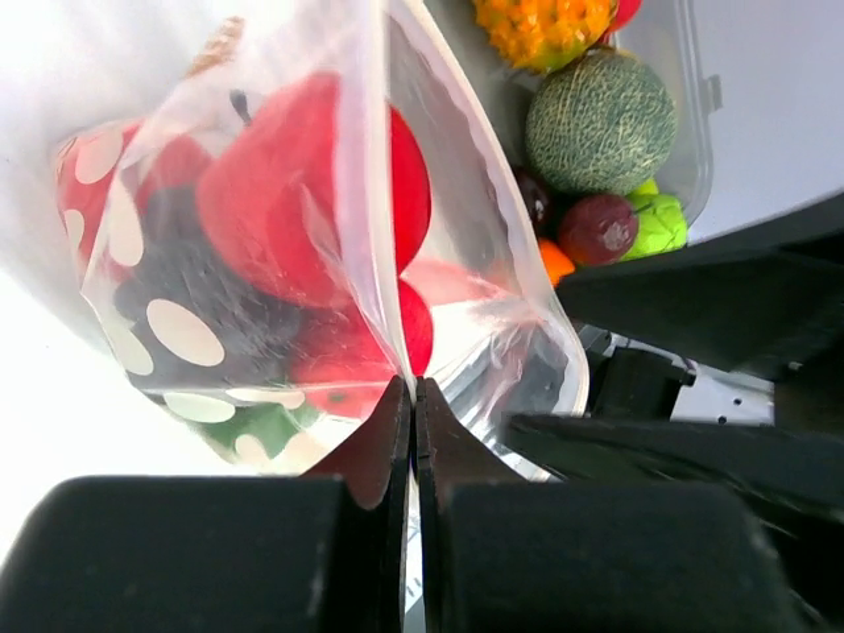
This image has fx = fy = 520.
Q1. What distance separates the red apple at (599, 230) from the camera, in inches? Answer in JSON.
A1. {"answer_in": 16.0}

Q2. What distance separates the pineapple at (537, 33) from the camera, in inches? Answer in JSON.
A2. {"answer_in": 14.4}

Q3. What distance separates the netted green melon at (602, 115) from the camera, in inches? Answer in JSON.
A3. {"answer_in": 15.1}

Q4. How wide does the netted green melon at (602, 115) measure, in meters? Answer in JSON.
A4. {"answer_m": 0.117}

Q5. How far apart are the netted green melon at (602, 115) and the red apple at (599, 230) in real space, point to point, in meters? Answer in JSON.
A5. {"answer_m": 0.085}

